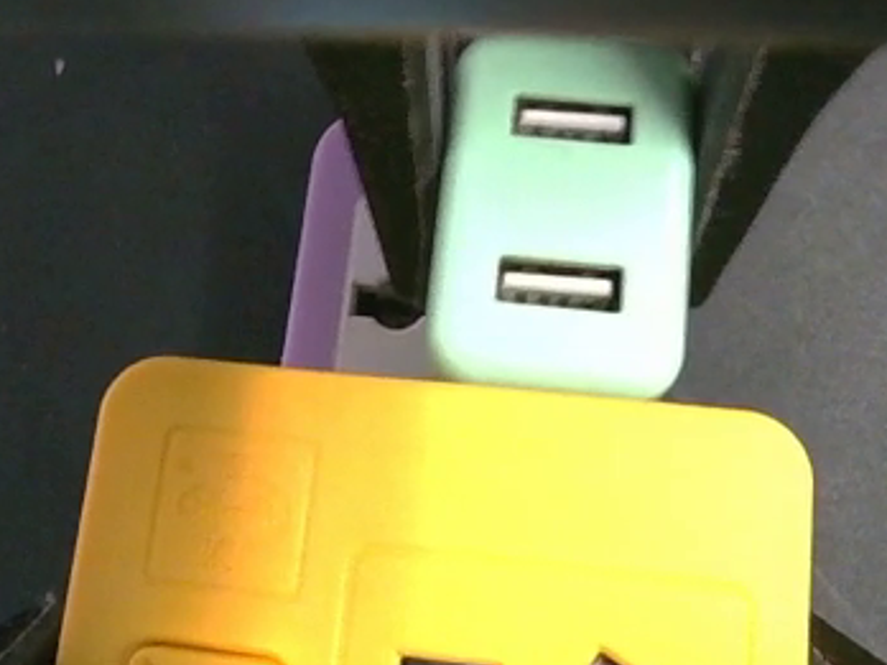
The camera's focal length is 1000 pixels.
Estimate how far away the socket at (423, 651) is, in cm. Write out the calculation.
Physical size ≈ 5.8 cm
Endpoints: (60, 641), (806, 663)
Size in pixels = √((806 − 60)² + (663 − 641)²) = 746 px
Depth = focal length × physical size / size in pixels = 1000 × 5.8 / 746 = 7.8 cm
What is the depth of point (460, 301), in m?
0.099
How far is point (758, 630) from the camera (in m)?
0.075
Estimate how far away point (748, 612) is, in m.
0.076
